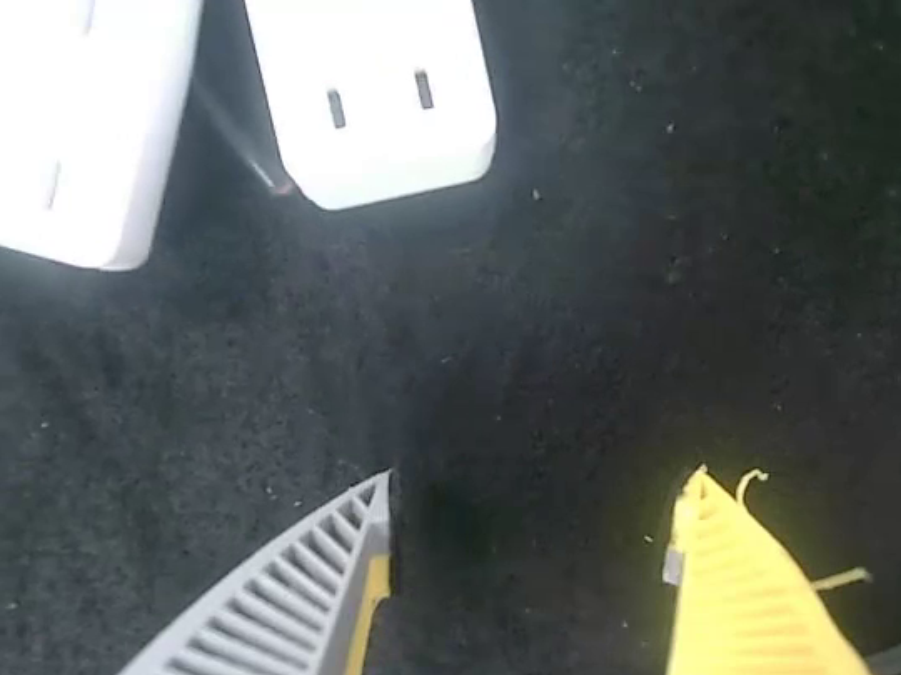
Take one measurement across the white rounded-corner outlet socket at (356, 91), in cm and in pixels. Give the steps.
Actual size ≈ 3.0 cm
Edge pixels: (271, 109), (486, 66)
Apparent size = sqrt((486 - 271)^2 + (109 - 66)^2) = 219 px
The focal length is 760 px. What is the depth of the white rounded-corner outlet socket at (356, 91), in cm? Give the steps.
Distance = focal length * actual size / apparent size = 760 * 3.0 / 219 = 10.4 cm
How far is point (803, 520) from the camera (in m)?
0.134
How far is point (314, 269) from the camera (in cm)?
12.9
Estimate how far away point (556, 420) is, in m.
0.132
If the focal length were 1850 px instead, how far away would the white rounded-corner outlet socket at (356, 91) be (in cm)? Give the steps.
Distance = focal length * actual size / apparent size = 1850 * 3.0 / 219 = 25.3 cm
